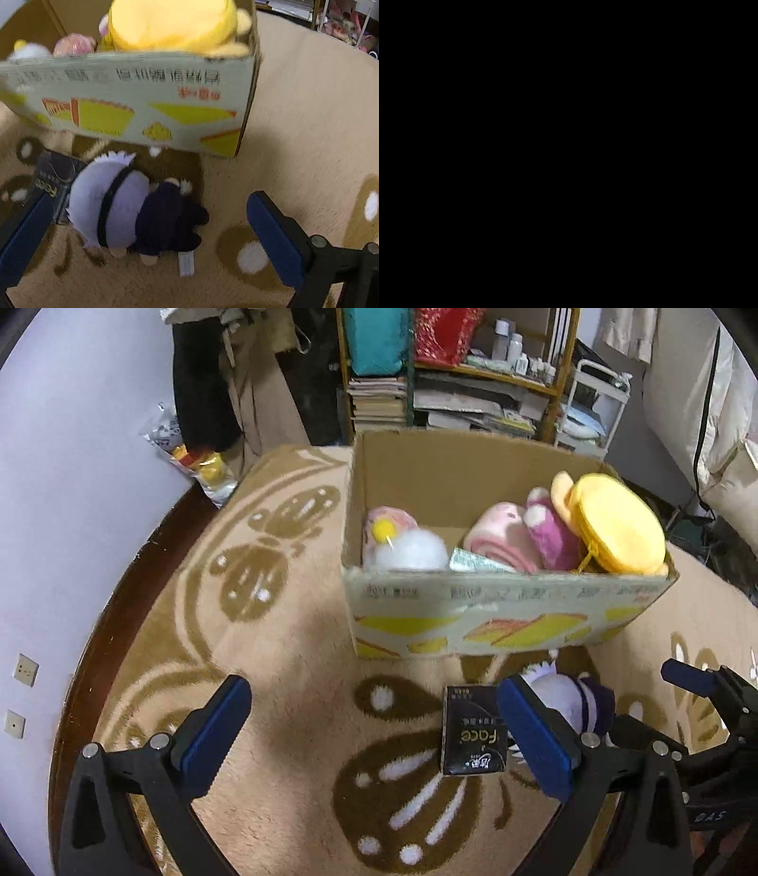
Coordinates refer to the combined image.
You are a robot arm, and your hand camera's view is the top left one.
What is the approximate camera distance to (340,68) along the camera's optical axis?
233 millimetres

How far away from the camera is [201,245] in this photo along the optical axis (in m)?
0.17

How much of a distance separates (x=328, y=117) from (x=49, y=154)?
0.28 m

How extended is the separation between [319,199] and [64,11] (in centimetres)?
35.0

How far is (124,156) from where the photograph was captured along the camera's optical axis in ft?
0.63

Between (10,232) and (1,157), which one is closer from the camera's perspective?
(10,232)

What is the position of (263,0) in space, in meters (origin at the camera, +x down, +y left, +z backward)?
(-0.609, -0.333, -0.760)

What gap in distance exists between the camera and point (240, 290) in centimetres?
15.8

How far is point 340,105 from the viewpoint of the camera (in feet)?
0.69

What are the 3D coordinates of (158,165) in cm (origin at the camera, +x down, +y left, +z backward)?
(1.0, 2.7, -20.3)

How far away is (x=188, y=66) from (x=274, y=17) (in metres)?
0.28

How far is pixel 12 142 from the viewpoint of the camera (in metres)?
0.22

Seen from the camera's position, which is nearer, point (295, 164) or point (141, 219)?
point (141, 219)

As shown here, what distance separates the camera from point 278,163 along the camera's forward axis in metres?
0.19

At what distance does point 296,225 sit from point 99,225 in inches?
4.96

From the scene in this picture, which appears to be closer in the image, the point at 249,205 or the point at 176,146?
the point at 249,205

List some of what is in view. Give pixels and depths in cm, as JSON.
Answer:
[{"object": "cardboard box", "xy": [121, 99], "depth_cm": 14.1}, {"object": "black tissue pack", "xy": [56, 177], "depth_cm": 18.2}, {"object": "yellow plush", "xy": [169, 13], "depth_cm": 10.7}]

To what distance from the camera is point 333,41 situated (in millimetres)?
257
